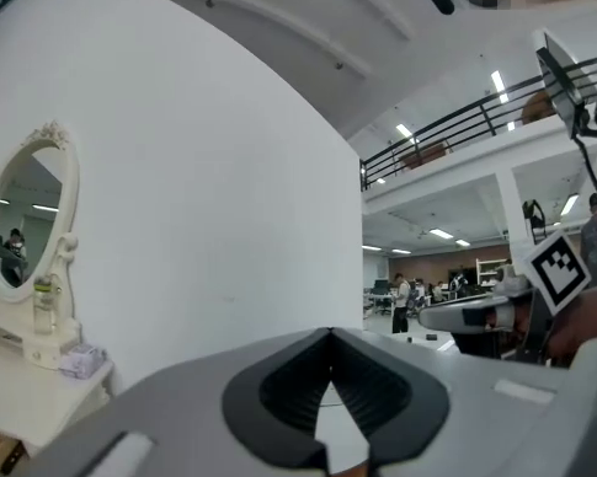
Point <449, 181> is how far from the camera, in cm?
205 cm
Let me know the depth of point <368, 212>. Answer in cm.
337 cm
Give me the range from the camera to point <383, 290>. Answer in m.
5.31 m
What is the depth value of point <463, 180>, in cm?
187 cm
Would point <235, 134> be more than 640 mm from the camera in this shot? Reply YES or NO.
YES
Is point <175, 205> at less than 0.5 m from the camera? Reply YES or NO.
NO
